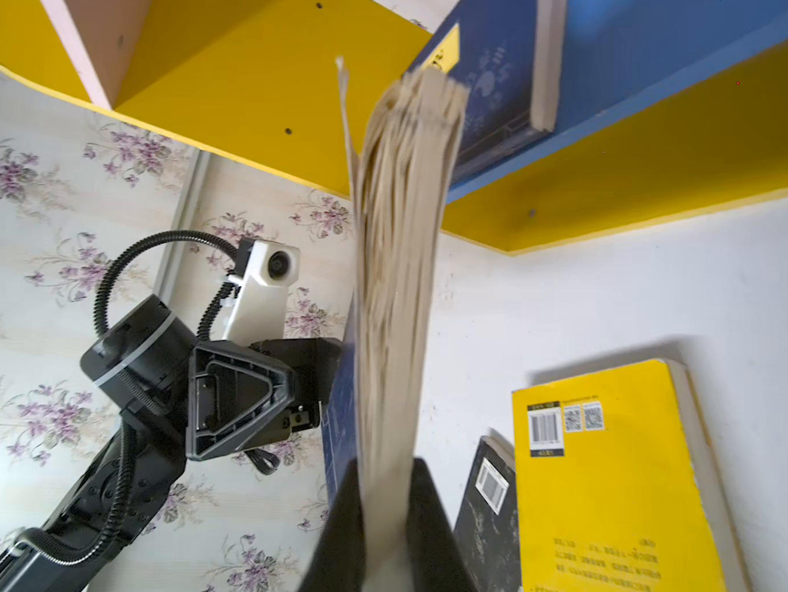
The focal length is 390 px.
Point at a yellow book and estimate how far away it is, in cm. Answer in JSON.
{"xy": [625, 522], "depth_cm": 24.6}
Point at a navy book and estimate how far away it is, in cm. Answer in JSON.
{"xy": [495, 45], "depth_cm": 25.3}
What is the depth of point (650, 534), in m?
0.23
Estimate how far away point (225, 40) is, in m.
0.33
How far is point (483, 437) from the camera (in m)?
0.40
